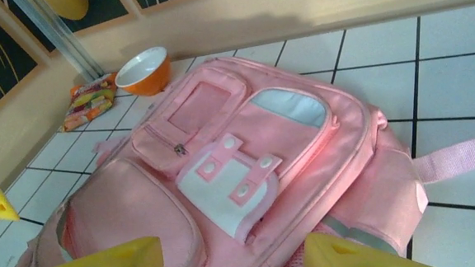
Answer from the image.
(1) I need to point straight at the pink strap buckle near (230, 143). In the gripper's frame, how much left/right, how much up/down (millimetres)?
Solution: right: 4, then down: 91
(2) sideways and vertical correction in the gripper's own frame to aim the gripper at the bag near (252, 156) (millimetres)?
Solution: right: 25, then down: 89
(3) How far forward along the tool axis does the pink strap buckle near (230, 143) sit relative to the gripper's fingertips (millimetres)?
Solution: 233
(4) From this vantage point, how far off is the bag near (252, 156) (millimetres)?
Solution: 317
